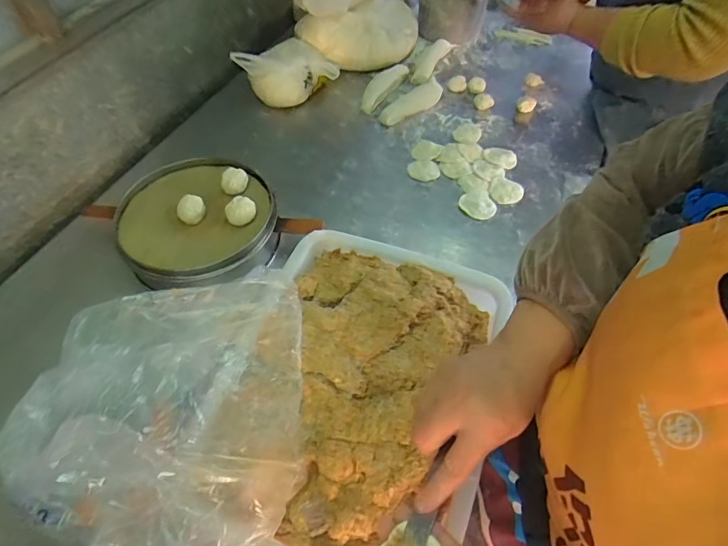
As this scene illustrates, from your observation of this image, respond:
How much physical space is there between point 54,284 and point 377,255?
504mm

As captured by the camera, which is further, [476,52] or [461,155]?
[476,52]

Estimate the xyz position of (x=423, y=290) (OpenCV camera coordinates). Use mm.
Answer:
(72, 22, 547)

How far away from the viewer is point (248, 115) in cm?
89.8

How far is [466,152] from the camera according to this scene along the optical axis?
868 millimetres

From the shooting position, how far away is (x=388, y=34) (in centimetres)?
104.1

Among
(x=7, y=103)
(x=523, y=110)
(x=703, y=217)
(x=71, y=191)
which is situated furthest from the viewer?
(x=523, y=110)

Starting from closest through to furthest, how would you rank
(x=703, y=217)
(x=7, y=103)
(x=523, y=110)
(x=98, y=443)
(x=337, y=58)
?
1. (x=703, y=217)
2. (x=98, y=443)
3. (x=7, y=103)
4. (x=523, y=110)
5. (x=337, y=58)

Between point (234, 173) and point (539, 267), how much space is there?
0.522 metres

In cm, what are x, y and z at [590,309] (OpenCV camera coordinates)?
(17.5, 2.8, 35.0)

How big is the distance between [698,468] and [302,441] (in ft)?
1.069

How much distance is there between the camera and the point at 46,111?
71.0 cm

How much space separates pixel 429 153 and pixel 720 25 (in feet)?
1.462

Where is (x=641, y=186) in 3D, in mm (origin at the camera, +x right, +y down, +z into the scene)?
(213, -66, 347)

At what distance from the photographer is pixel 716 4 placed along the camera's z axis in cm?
57.7

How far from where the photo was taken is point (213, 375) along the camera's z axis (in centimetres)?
45.4

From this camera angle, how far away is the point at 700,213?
0.264m

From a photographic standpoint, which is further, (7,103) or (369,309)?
(7,103)

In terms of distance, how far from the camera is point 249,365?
47.4 cm

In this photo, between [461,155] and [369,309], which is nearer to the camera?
[369,309]

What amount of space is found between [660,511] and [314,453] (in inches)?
11.97

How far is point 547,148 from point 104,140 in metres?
0.827

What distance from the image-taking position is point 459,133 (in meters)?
0.907
